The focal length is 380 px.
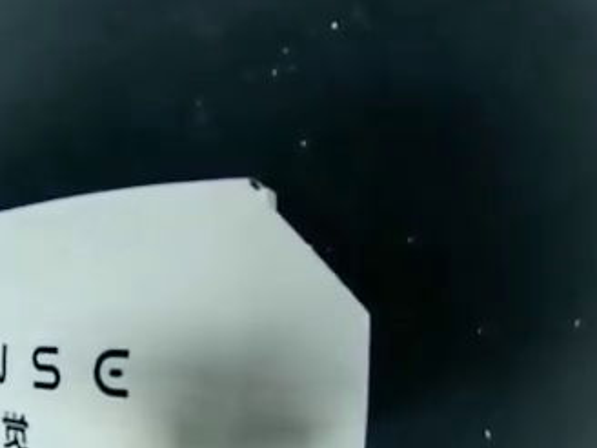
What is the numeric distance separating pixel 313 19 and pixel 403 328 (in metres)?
0.140

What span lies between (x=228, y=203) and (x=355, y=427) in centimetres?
8.0

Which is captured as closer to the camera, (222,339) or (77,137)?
(222,339)

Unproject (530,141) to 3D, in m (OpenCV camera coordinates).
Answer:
(0.106, -0.046, 0.151)

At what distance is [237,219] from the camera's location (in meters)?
0.117

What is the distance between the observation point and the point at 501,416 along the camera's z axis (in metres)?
0.155

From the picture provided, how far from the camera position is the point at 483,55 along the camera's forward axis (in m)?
0.151

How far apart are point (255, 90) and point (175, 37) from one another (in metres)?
0.048

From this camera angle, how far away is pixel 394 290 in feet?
0.510

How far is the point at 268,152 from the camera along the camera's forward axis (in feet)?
0.513

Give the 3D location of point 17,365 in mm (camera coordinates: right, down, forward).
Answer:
(-96, 42, 97)

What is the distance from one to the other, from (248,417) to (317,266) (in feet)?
0.166

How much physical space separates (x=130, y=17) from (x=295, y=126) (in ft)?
0.331

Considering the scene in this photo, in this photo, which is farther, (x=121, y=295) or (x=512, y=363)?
(x=512, y=363)

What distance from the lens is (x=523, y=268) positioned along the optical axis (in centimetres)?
15.3

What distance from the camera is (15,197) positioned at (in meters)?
0.162

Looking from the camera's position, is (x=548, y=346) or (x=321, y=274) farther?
(x=548, y=346)

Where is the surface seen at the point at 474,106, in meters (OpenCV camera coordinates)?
(0.077, -0.056, 0.152)

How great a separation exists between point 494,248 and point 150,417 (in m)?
0.150

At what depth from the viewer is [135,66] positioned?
0.157 m

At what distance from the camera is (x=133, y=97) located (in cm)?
15.8
